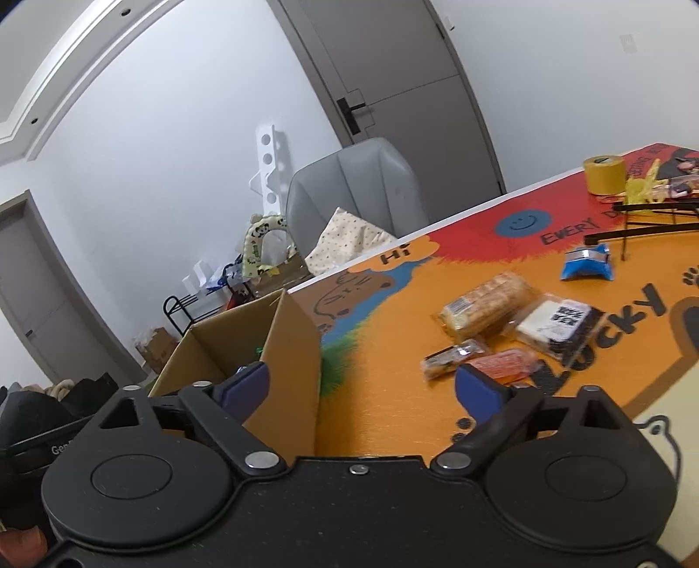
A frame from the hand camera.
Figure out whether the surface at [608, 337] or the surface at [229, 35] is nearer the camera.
the surface at [608, 337]
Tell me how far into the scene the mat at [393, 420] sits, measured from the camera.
roughly 0.27 m
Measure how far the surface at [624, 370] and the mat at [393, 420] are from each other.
roughly 0.21 m
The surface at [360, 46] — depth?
roughly 1.52 m
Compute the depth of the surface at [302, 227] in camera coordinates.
roughly 1.09 m
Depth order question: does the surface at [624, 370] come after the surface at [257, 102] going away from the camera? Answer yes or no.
no
